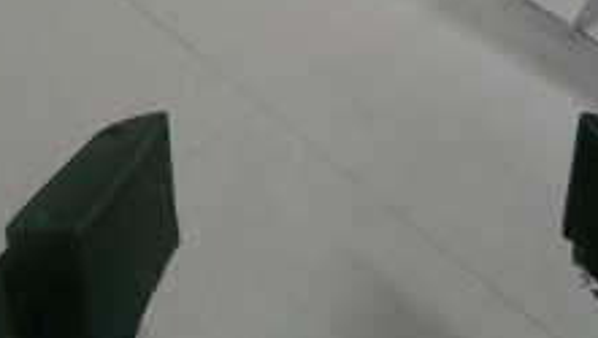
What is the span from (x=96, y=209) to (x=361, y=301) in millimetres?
90

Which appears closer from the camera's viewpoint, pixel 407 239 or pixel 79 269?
pixel 79 269

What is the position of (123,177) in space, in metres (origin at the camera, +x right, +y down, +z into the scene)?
(-0.023, 0.001, 0.078)

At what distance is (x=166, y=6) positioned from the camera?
21.2cm

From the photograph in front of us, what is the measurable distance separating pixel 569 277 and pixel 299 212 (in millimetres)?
71

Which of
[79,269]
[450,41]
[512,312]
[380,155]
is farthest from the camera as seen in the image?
[450,41]

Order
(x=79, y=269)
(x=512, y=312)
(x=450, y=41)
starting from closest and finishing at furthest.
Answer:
(x=79, y=269), (x=512, y=312), (x=450, y=41)

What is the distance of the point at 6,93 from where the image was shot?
18.9cm

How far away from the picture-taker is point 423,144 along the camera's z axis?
17.4 cm

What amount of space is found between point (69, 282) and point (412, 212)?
109mm

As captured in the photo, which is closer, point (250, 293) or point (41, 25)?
point (250, 293)

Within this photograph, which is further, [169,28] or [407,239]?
[169,28]

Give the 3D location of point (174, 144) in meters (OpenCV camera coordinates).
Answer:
(-0.036, -0.007, 0.175)

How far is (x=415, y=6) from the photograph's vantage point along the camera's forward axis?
210mm

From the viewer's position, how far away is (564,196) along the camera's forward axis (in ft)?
0.534

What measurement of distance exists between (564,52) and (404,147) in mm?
72

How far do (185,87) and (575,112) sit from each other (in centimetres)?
12.3

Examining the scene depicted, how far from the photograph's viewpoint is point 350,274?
151 mm

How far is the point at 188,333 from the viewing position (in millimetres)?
143

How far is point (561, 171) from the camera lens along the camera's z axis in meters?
0.168

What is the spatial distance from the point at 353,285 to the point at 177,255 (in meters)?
0.046

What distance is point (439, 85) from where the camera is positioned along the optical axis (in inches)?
7.38

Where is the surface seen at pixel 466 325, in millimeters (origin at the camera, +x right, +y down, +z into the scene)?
(40, 37, 143)
